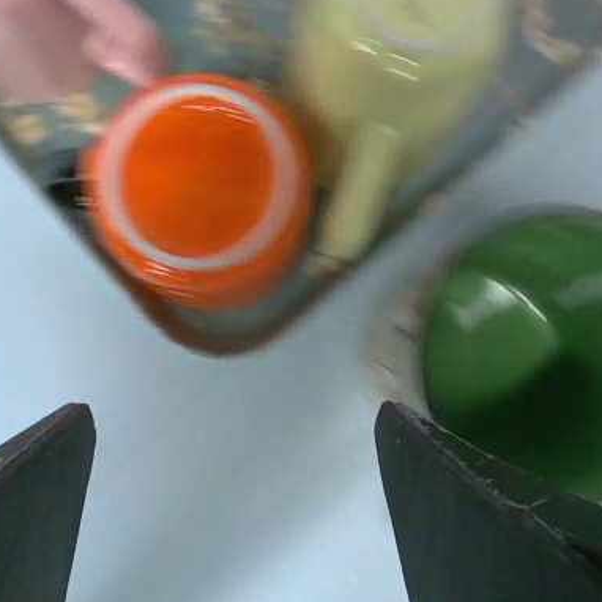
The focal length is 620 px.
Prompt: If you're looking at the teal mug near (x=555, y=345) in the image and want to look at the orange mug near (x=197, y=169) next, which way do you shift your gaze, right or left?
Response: left

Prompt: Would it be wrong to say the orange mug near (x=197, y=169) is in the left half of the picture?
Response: no

